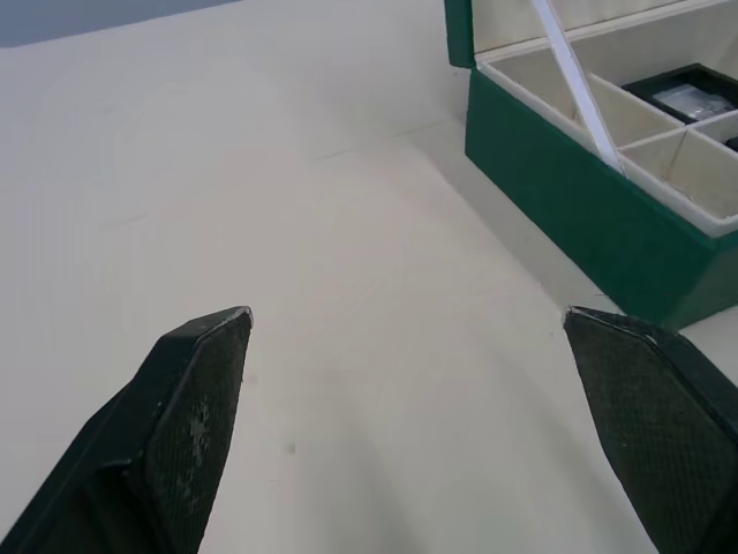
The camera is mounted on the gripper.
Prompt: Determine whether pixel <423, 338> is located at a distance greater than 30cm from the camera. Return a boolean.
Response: False

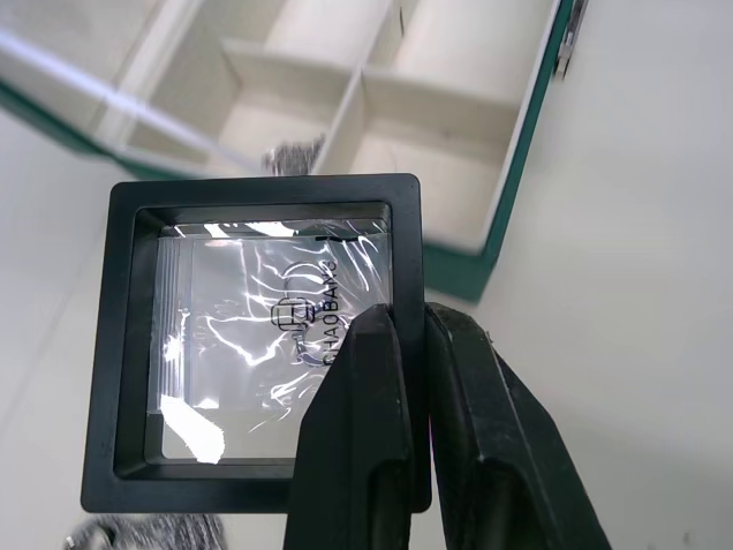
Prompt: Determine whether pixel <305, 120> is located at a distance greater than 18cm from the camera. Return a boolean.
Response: True

